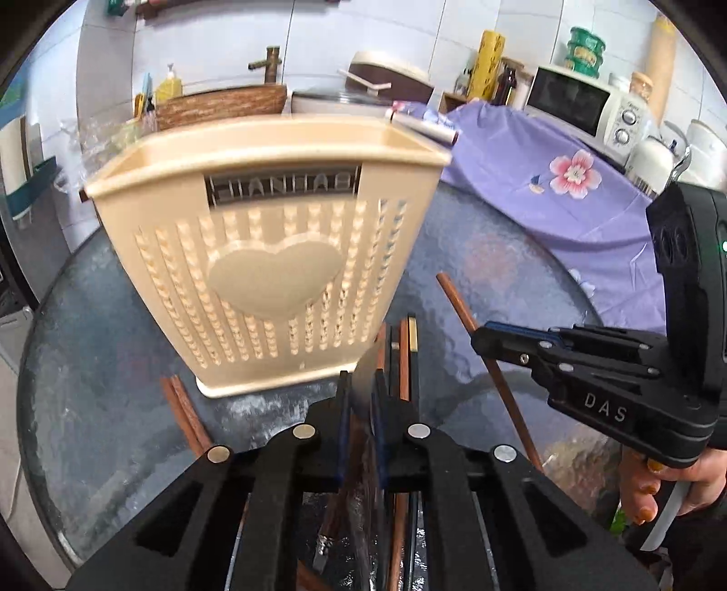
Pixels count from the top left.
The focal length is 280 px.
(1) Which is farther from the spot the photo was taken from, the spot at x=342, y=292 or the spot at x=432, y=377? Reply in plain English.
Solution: The more distant is the spot at x=432, y=377.
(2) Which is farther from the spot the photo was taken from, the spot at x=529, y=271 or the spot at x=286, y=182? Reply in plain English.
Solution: The more distant is the spot at x=529, y=271.
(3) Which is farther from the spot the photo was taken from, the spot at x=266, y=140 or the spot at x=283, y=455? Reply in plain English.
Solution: The more distant is the spot at x=266, y=140.
